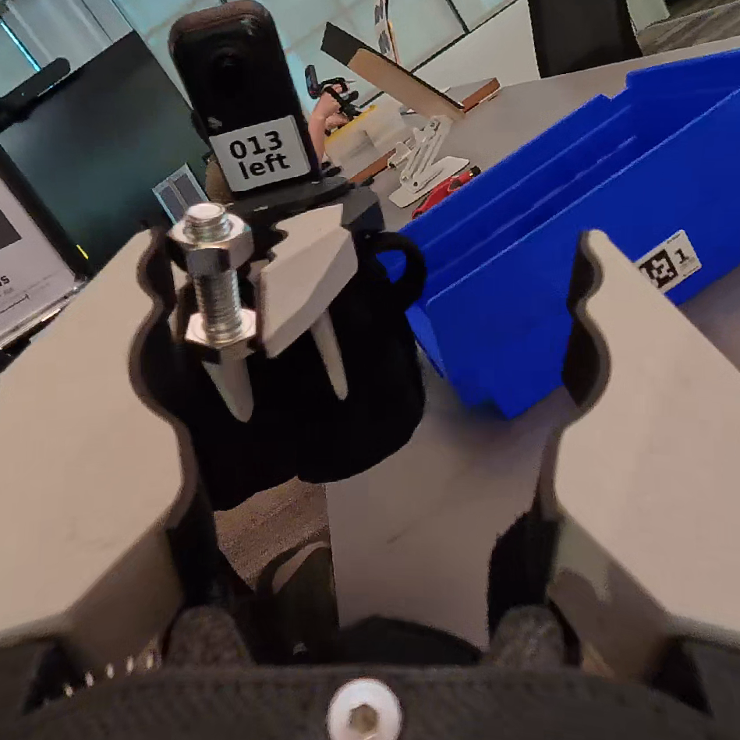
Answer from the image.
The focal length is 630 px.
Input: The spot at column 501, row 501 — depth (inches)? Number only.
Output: 14.1
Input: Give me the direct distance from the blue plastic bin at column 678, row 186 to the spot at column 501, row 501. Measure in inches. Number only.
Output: 8.3
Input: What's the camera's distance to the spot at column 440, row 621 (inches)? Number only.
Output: 12.5
